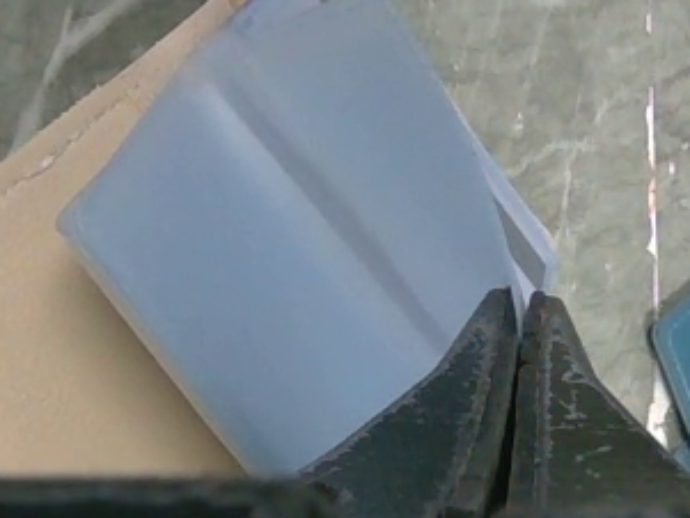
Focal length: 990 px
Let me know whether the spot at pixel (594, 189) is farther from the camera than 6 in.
yes
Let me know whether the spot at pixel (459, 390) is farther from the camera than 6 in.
no
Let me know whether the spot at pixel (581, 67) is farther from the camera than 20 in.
no
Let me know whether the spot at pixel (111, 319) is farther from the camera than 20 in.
no
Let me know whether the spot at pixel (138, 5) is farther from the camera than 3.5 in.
yes
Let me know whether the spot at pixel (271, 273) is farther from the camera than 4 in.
yes
